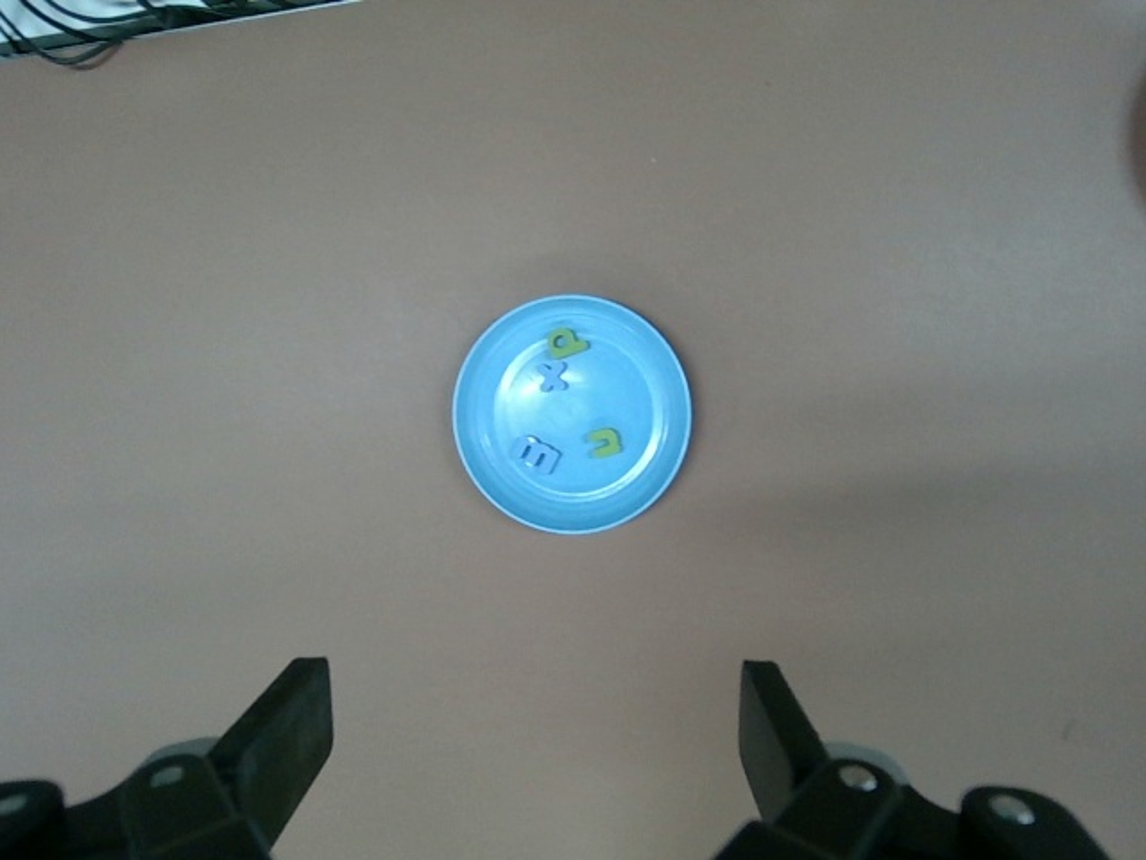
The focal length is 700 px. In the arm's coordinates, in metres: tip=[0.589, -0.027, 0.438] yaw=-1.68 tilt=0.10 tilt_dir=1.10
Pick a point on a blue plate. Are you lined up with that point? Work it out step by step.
Blue plate: at (631, 488)
Where the gripper would land: (613, 481)
Error right in the image ≈ 0.016 m
Error up in the image ≈ -0.004 m
Image right, in the arm's axes = (cos(yaw), sin(yaw)) = (cos(-1.68), sin(-1.68)) = (-0.109, -0.994)
Image up, in the arm's axes = (-sin(yaw), cos(yaw)) = (0.994, -0.109)
Move = error right × image right + error up × image up = 0.016 × (-0.109, -0.994) + (-0.004) × (0.994, -0.109) = (-0.006, -0.015) m
New position = tip + move = (0.589, -0.027) + (-0.006, -0.015) = (0.583, -0.042) m
Distance to move = √((-0.006)² + (-0.015)²) = 0.016 m
Lined up (within 0.02 m)? 0.016 < 0.02, so yes
